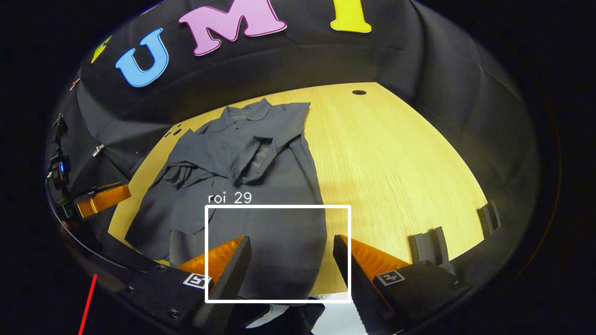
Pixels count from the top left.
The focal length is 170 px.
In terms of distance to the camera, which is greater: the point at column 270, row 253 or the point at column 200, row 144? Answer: the point at column 200, row 144
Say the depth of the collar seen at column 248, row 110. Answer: 58.0 cm
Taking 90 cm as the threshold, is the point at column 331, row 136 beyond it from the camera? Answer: no
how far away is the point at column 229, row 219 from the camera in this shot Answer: 24.7 cm
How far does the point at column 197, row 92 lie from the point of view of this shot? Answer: 57.1 cm
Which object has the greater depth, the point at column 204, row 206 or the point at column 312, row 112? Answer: the point at column 312, row 112
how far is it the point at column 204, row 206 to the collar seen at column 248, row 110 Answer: 45.3 cm
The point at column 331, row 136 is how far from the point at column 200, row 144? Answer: 32.8 cm
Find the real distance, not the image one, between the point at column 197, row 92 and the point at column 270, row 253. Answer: 76.5 cm
